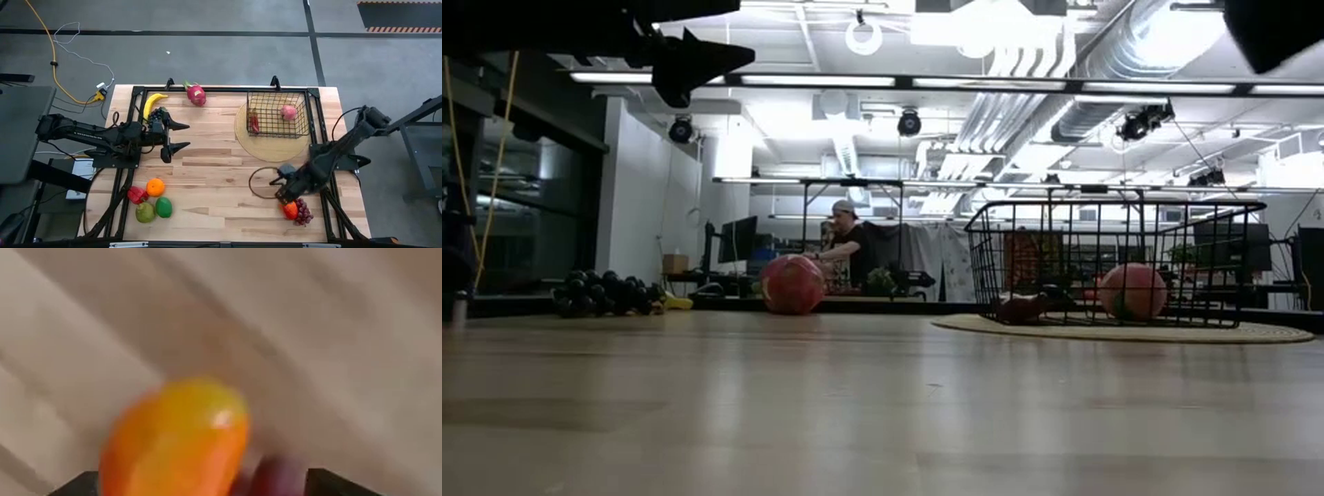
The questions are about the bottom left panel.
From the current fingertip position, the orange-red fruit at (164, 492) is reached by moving 13 mm to the left, 23 mm down and 35 mm forward.
